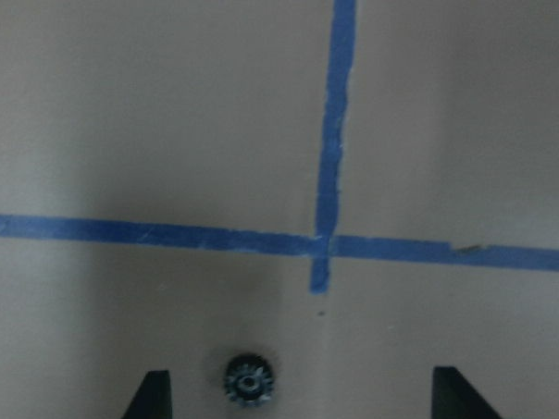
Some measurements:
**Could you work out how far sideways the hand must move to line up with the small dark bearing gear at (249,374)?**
For the small dark bearing gear at (249,374): 0.019m to the left.

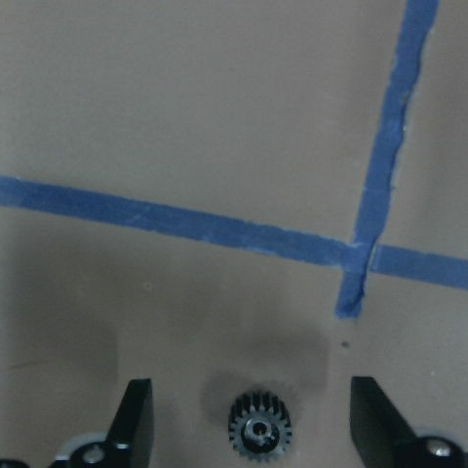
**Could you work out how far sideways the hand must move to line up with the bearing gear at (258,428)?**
For the bearing gear at (258,428): 0.003m to the right.

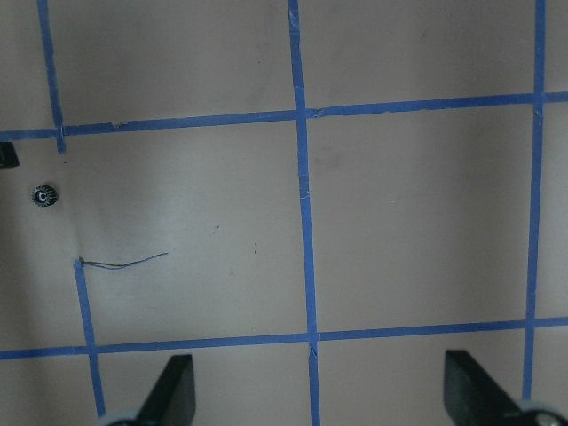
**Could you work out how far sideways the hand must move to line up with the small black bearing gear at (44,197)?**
For the small black bearing gear at (44,197): 0.263m to the left.

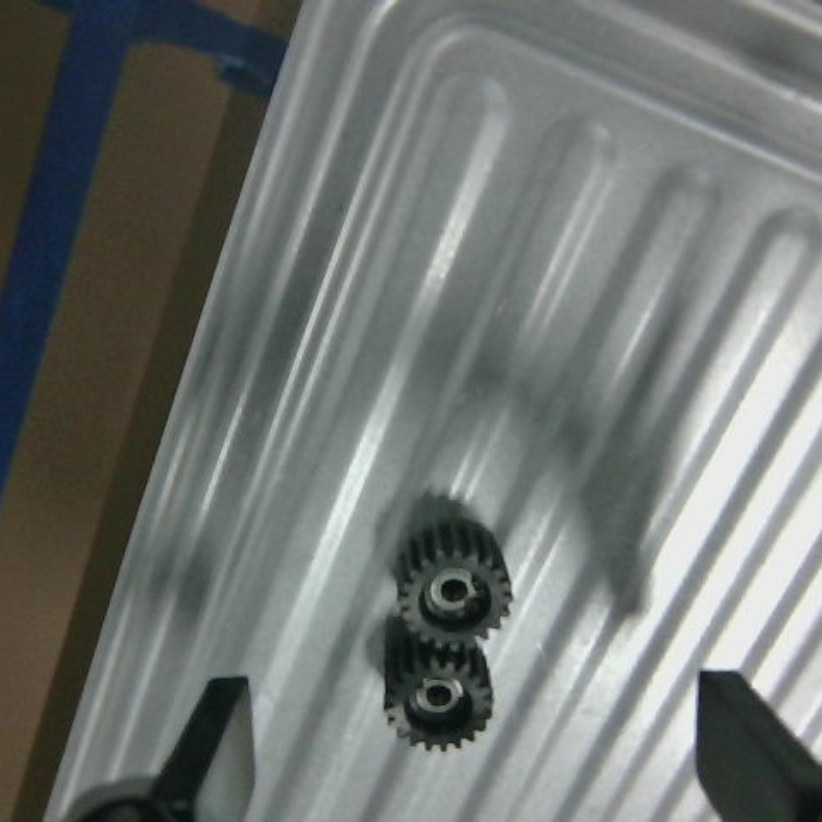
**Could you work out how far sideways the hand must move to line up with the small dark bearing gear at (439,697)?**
For the small dark bearing gear at (439,697): 0.006m to the left.

